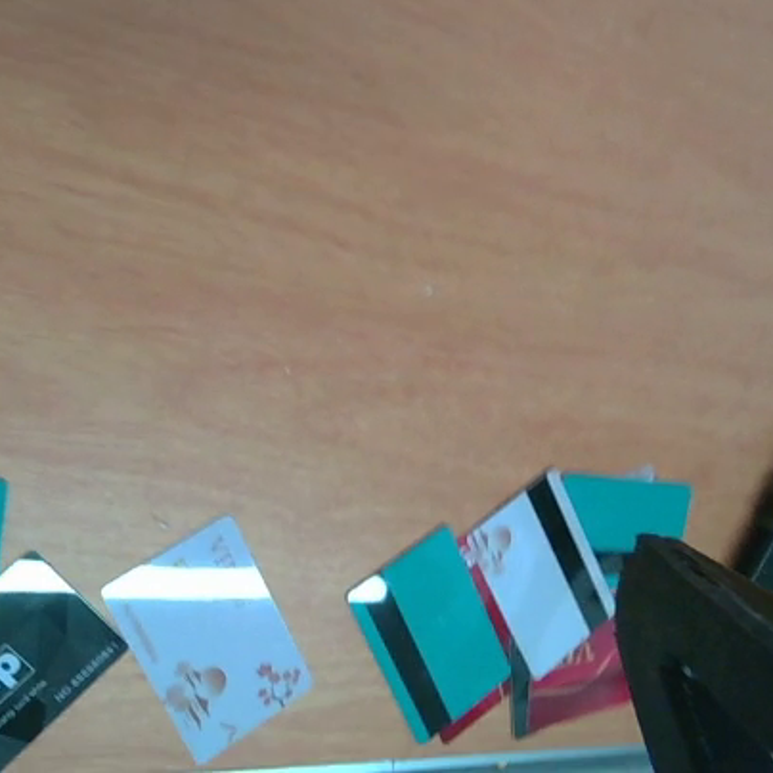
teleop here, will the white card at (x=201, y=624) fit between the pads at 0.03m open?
no
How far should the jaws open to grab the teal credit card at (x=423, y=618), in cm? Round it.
I'd put it at 5cm.
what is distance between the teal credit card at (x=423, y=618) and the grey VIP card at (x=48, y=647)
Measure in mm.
About 153mm.
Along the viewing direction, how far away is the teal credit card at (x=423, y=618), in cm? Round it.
Roughly 32cm from the viewpoint.
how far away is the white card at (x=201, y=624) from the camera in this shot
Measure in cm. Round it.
It's 28cm away.
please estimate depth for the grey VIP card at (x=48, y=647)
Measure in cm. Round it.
Somewhere near 26cm.
